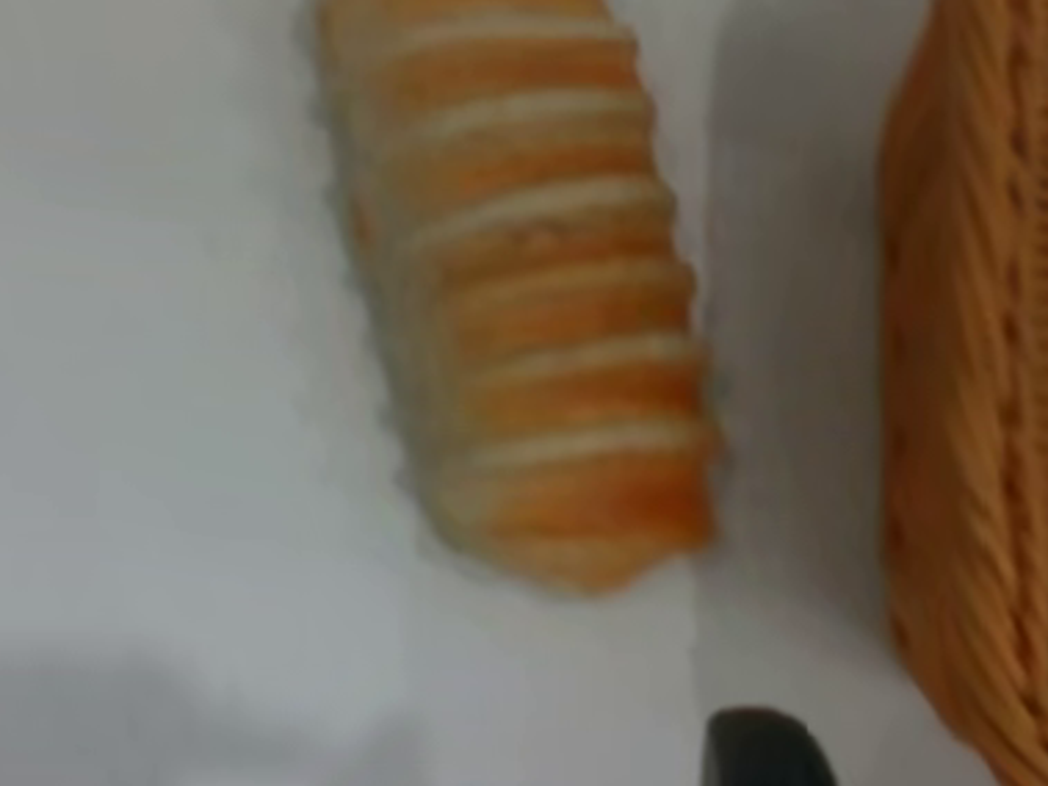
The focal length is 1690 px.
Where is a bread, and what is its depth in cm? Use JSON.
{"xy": [524, 220], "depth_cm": 31.5}
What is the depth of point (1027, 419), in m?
0.279
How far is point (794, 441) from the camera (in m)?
0.367
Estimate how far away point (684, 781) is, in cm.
11.2
